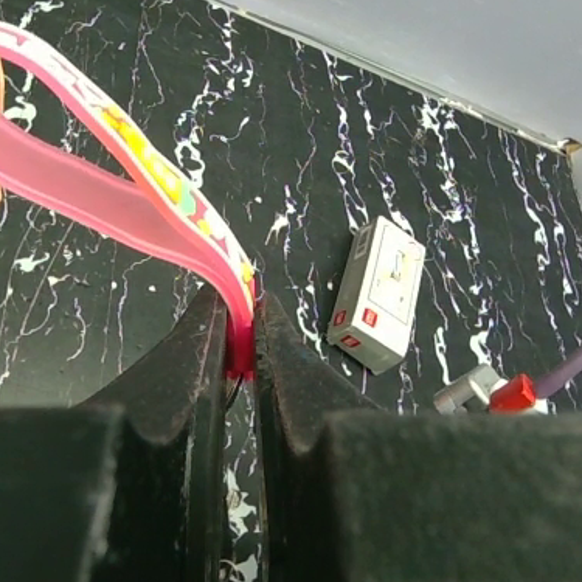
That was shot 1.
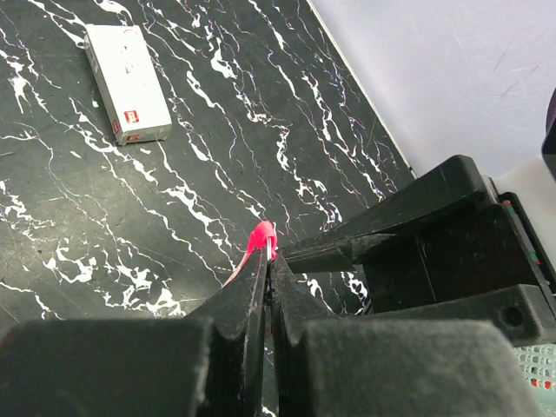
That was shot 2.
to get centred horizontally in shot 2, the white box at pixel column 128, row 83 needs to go right.
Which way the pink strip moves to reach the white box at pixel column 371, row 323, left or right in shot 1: right.
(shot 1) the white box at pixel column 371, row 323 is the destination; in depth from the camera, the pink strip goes farther
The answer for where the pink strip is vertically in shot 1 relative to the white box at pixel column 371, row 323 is up.
